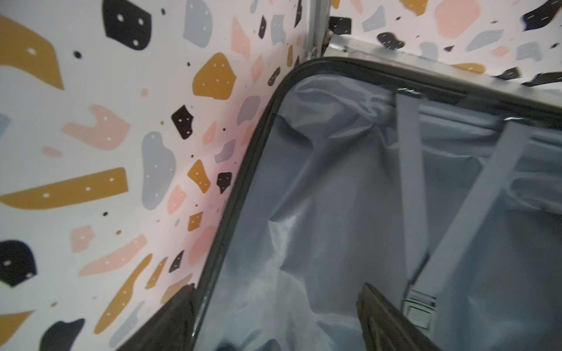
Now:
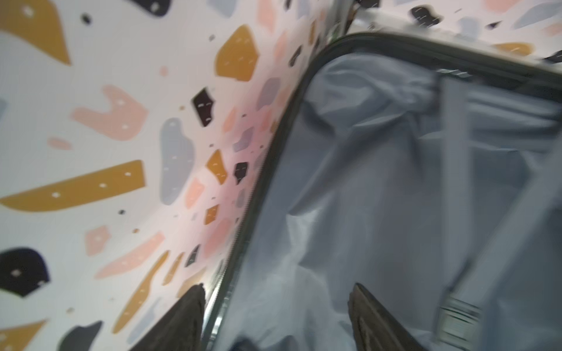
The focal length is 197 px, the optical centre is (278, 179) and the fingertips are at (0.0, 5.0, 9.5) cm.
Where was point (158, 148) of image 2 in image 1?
[140, 157]
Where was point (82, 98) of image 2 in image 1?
[71, 115]
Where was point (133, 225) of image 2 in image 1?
[116, 227]
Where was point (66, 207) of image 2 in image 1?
[55, 206]
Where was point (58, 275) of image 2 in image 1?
[45, 269]
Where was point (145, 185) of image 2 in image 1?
[127, 190]
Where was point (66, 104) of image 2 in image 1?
[57, 119]
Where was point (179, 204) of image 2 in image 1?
[161, 209]
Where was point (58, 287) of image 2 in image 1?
[45, 281]
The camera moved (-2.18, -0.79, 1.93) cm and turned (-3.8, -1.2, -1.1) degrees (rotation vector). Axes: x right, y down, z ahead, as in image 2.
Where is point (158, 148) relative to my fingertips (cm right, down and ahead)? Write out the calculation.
Same point in image 1: (140, 157)
Lens distortion: small
Corrected for the turn = (140, 157) rotated by (3.8, 1.2, 1.1) degrees = (145, 141)
Shift in x = 145 - 158 = -13 px
Pixels from centre = 145 - 278 = -133 px
Depth = (focal length * move right - pixels from centre * move ahead) / shift = (197 * (-2.18) - (-133) * 1.93) / (-13) = (-429.46 - (-256.69)) / (-13) = -172.77 / (-13) = 13.3 cm
Right of the camera = (x - centre x) * depth / focal length = (158 - 278) * 13.3 / 197 = -8.1 cm
Down from the camera = (y - centre y) * depth / focal length = (148 - 179) * 13.3 / 197 = -2.1 cm
Offset = (right, down, depth) - fingertips = (-8.1, -2.1, 13.3) - (0.0, 5.0, 9.5) = (-8.1, -7.1, 3.8) cm
Would the fingertips close on that exact spot? no
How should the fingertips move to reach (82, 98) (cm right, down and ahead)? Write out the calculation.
Same point in image 1: (71, 115)
Lens distortion: small
Corrected for the turn = (71, 115) rotated by (3.8, 1.2, 1.1) degrees = (76, 98)
Shift in x = 76 - 82 = -6 px, too small to triangulate
Estimated depth: about 8.5 cm
Right of the camera: about -8.5 cm
Down from the camera: about -3.3 cm
Offset = (right, down, depth) - fingertips = (-8.5, -3.3, 8.5) - (0.0, 5.0, 9.5) = (-8.5, -8.3, -1.0) cm
Would the fingertips close on that exact spot? no
